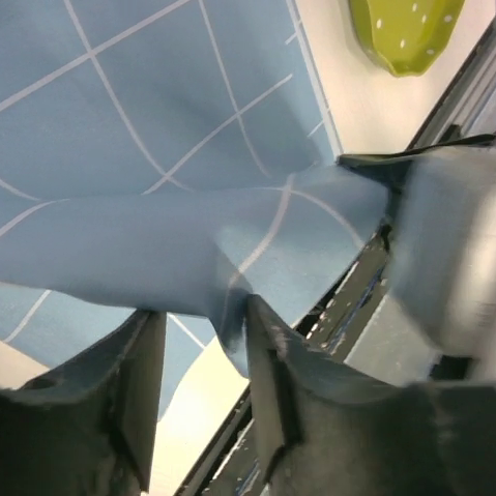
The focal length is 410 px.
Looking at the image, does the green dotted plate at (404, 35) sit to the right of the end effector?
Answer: yes
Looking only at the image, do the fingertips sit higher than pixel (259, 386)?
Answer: Yes.
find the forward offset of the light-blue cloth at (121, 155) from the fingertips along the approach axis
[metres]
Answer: I'd say 0.120 metres.
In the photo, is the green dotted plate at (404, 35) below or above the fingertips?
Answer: The green dotted plate at (404, 35) appears above the fingertips in the photo.
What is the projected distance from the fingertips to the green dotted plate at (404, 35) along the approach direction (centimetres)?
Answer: The green dotted plate at (404, 35) is 32.8 centimetres ahead.
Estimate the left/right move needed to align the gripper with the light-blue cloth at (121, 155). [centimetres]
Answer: Approximately 5.0 centimetres to the left.
